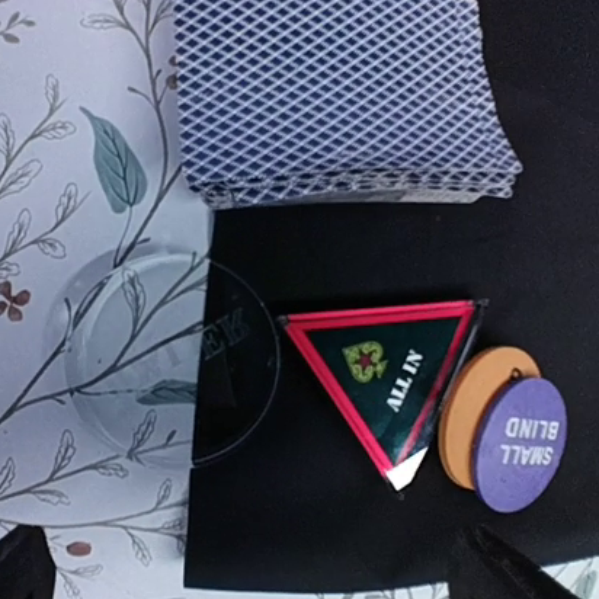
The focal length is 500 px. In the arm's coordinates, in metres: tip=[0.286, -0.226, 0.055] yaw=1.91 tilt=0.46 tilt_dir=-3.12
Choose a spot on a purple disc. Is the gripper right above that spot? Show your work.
Purple disc: at (522, 431)
Where the gripper would land: (227, 483)
Offset right in the image ≈ 0.096 m
Offset up in the image ≈ 0.011 m
Image right, in the arm's axes = (cos(yaw), sin(yaw)) = (cos(1.91), sin(1.91)) = (-0.333, 0.943)
Image up, in the arm's axes = (-sin(yaw), cos(yaw)) = (-0.943, -0.333)
Move = offset right * image right + offset up * image up = 0.096 * (-0.333, 0.943) + 0.011 * (-0.943, -0.333) = (-0.042, 0.087) m
New position = tip + move = (0.286, -0.226) + (-0.042, 0.087) = (0.244, -0.139) m
Length of the move = sqrt((-0.042)^2 + 0.087^2) = 0.097 m
Lined up (within 0.02 m)? 0.097 >= 0.02, so no
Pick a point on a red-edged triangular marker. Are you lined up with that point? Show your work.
Red-edged triangular marker: at (387, 361)
Where the gripper would land: (227, 483)
Offset right in the image ≈ 0.048 m
Offset up in the image ≈ 0.036 m
Image right, in the arm's axes = (cos(yaw), sin(yaw)) = (cos(1.91), sin(1.91)) = (-0.333, 0.943)
Image up, in the arm's axes = (-sin(yaw), cos(yaw)) = (-0.943, -0.333)
Move = offset right * image right + offset up * image up = 0.048 * (-0.333, 0.943) + 0.036 * (-0.943, -0.333) = (-0.050, 0.033) m
New position = tip + move = (0.286, -0.226) + (-0.050, 0.033) = (0.236, -0.193) m
Length of the move = sqrt((-0.050)^2 + 0.033^2) = 0.060 m
Lined up (within 0.02 m)? 0.060 >= 0.02, so no
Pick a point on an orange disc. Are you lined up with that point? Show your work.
Orange disc: at (493, 368)
Where the gripper would land: (227, 483)
Offset right in the image ≈ 0.082 m
Offset up in the image ≈ 0.032 m
Image right, in the arm's axes = (cos(yaw), sin(yaw)) = (cos(1.91), sin(1.91)) = (-0.333, 0.943)
Image up, in the arm's axes = (-sin(yaw), cos(yaw)) = (-0.943, -0.333)
Move = offset right * image right + offset up * image up = 0.082 * (-0.333, 0.943) + 0.032 * (-0.943, -0.333) = (-0.057, 0.067) m
New position = tip + move = (0.286, -0.226) + (-0.057, 0.067) = (0.229, -0.159) m
Length of the move = sqrt((-0.057)^2 + 0.067^2) = 0.088 m
Lined up (within 0.02 m)? 0.088 >= 0.02, so no
